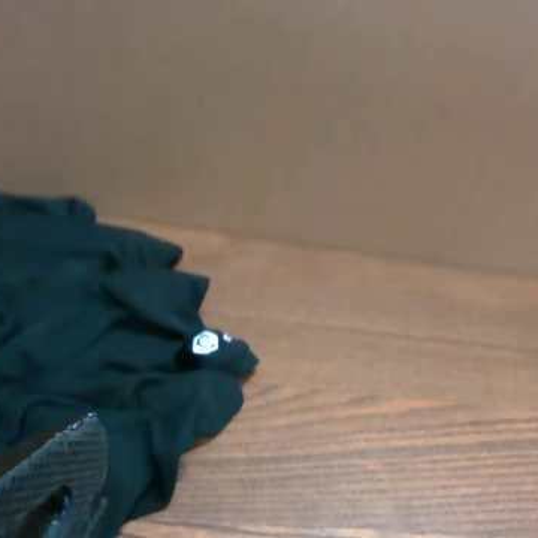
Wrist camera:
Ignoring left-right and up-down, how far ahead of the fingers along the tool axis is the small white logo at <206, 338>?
23.1 cm
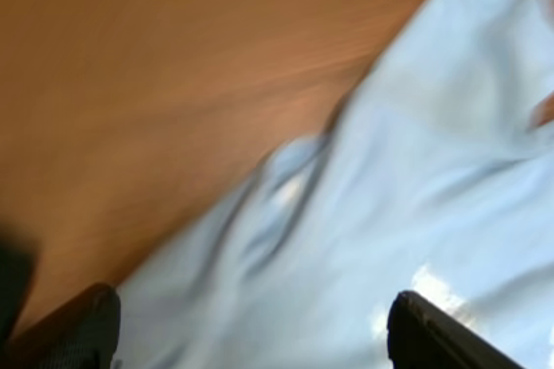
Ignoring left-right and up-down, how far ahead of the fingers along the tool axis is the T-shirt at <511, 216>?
14.3 cm
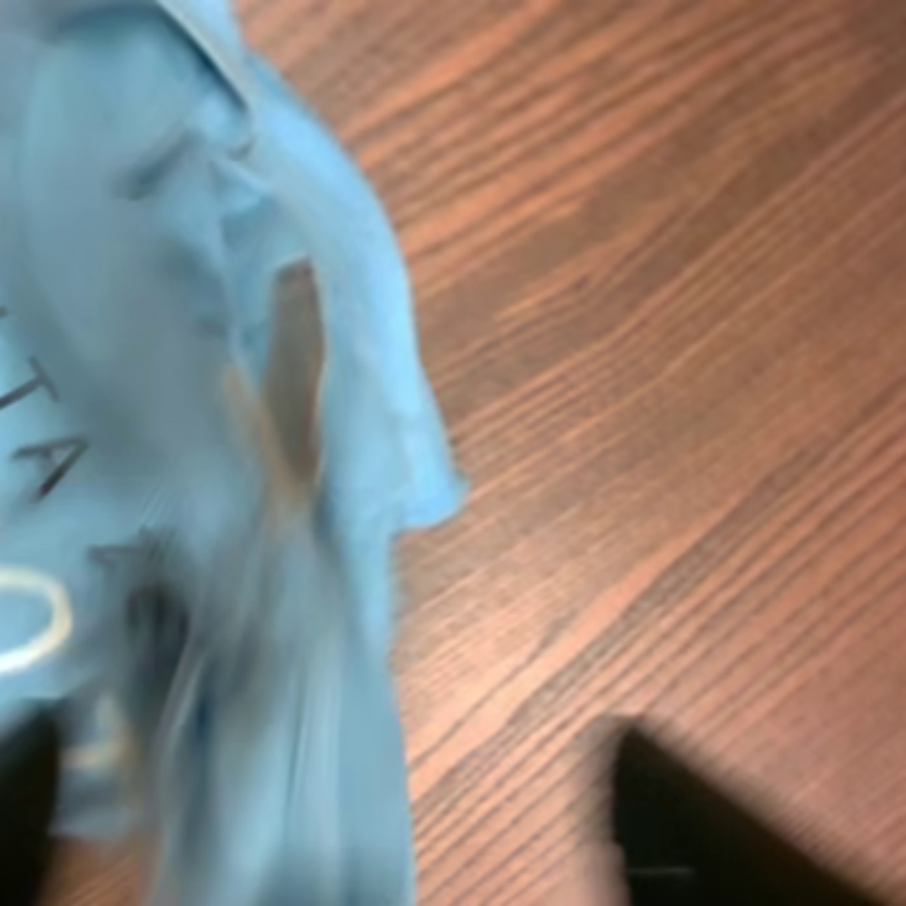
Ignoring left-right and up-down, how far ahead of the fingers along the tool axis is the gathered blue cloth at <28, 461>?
8.1 cm
